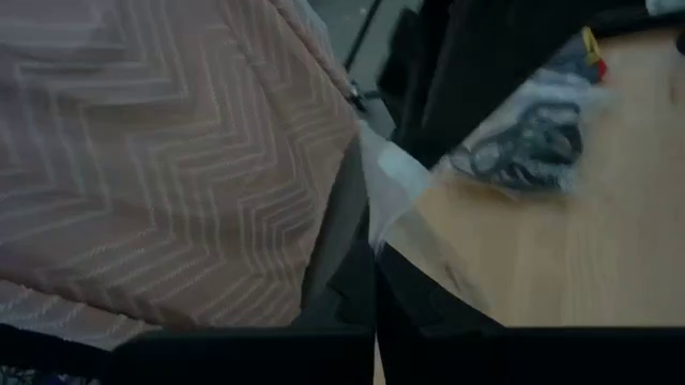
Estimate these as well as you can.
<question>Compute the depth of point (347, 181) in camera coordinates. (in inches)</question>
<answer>about 57.4 inches</answer>
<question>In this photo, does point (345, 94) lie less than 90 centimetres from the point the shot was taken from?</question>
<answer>nope</answer>
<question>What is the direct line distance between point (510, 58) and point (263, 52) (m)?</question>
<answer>about 1.085 metres</answer>
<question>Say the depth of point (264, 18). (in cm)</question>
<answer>about 101.9 centimetres</answer>
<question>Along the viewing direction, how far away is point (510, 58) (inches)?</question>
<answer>about 3.9 inches</answer>
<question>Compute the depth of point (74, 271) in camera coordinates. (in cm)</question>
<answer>about 69.3 centimetres</answer>
